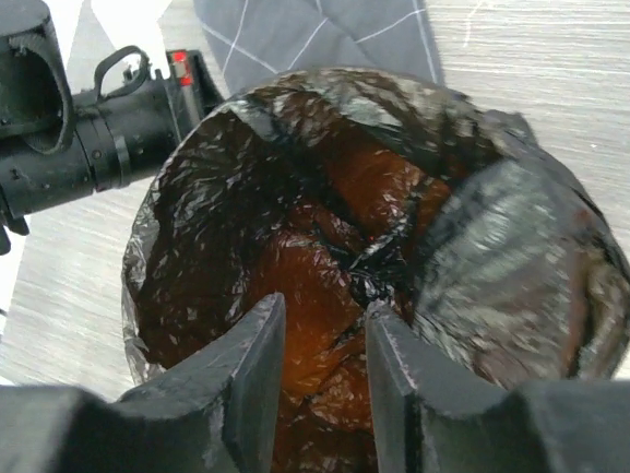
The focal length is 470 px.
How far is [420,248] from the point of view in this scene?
232 millimetres

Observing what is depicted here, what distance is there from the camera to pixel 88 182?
0.970ft

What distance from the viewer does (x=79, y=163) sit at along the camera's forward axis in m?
0.29

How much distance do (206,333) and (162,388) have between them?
0.776ft

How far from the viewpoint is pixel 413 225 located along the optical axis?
354mm

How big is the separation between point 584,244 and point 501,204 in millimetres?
36

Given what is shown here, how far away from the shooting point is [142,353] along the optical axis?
0.26 metres

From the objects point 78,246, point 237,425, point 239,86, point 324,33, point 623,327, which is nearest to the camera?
point 237,425

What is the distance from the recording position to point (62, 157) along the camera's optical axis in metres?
0.28

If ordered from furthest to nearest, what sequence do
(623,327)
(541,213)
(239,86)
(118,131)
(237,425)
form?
(239,86) > (118,131) > (623,327) > (541,213) > (237,425)

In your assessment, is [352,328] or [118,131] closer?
[118,131]

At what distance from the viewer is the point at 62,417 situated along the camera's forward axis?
0.04 metres

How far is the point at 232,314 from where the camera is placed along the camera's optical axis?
336 millimetres

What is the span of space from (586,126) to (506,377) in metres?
0.30

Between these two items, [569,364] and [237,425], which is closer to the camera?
[237,425]

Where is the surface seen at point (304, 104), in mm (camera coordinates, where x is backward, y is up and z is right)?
(-260, 72, -6)

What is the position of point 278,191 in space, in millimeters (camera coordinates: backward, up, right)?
(-359, 33, -27)

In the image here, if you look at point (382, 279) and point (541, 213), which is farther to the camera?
point (382, 279)

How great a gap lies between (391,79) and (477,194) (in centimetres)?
6.8

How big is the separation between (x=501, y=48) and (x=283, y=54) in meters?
0.22

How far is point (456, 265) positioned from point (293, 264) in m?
0.19

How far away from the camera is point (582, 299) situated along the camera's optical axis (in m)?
0.19

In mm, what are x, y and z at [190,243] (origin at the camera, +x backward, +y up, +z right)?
(-309, -4, -80)
